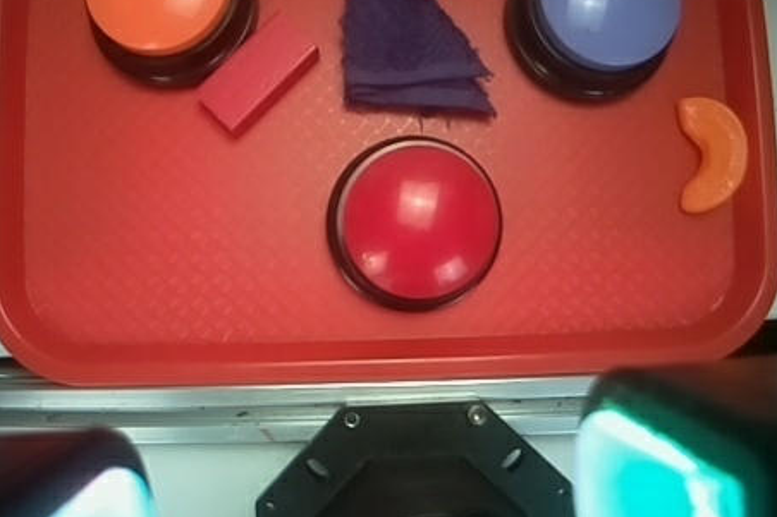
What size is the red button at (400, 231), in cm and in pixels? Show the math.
Actual span ~ 7.7 cm
Edges: (339, 262), (492, 186)
Apparent span = sqrt((492 - 339)**2 + (262 - 186)**2) = 171 px
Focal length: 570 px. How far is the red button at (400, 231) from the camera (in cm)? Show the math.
Depth = focal length * actual span / apparent span = 570 * 7.7 / 171 = 25.7 cm
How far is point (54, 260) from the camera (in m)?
0.279
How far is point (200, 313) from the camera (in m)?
0.280
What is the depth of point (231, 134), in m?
0.273
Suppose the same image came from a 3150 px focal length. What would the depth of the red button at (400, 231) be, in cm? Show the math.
Depth = focal length * actual span / apparent span = 3150 * 7.7 / 171 = 141.8 cm
